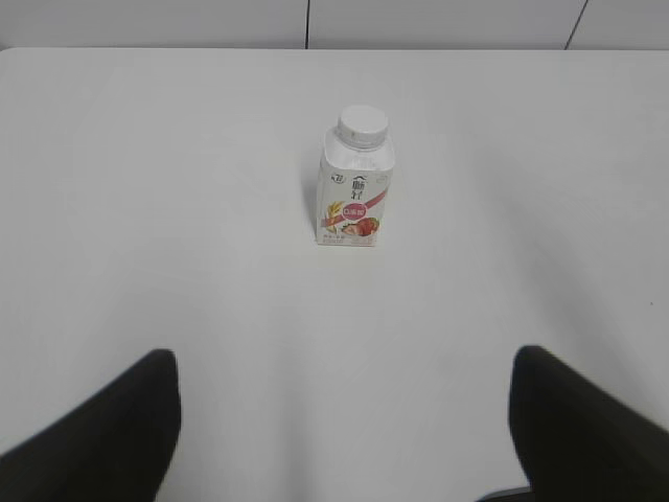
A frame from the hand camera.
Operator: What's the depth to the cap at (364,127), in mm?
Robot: 393
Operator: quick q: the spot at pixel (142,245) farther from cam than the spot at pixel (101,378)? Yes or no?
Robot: yes
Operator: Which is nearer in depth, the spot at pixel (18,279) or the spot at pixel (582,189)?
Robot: spot at pixel (18,279)
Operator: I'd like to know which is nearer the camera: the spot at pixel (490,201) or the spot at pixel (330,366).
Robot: spot at pixel (330,366)
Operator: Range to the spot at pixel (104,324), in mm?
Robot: 393
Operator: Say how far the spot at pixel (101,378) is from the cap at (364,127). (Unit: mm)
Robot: 263
